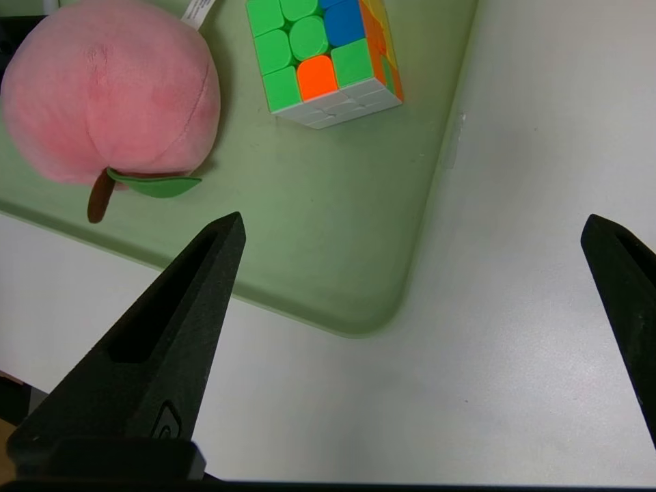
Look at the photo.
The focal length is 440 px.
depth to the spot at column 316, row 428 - 29 centimeters.
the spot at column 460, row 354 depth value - 25 centimeters.
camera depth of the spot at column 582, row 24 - 21 centimeters.
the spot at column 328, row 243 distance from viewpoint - 27 centimeters.
